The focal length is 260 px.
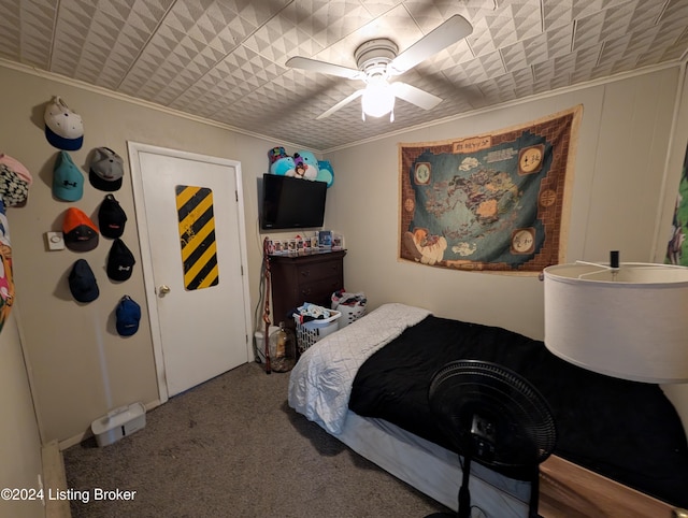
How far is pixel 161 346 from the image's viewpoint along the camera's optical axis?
2123mm

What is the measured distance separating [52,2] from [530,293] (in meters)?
3.20

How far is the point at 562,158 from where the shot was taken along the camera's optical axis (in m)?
1.85

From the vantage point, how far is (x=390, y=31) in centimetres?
126

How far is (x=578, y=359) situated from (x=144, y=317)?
2.59 m

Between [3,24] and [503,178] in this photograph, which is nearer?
[3,24]

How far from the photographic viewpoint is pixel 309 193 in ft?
9.56

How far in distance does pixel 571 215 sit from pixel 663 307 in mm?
1611

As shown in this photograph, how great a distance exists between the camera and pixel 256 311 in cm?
280

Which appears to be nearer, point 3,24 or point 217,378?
point 3,24

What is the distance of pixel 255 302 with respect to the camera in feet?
9.12

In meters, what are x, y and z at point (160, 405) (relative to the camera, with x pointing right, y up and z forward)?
(-1.52, -1.22, 2.13)

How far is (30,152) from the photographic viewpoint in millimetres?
1509

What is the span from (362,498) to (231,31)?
2494 millimetres

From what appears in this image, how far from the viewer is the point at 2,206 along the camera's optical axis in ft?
3.73

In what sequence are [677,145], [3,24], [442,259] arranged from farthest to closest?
[442,259] > [677,145] > [3,24]

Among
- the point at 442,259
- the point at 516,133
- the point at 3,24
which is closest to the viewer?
the point at 3,24

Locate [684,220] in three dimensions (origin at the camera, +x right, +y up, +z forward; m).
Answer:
(1.73, 0.19, 1.30)

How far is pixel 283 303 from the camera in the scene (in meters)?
2.77

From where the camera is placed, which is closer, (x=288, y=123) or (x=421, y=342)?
(x=421, y=342)

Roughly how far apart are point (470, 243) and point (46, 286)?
310 centimetres

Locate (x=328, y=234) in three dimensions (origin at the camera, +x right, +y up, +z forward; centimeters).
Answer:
(-20, 31, 324)

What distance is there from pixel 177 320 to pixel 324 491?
1717 millimetres
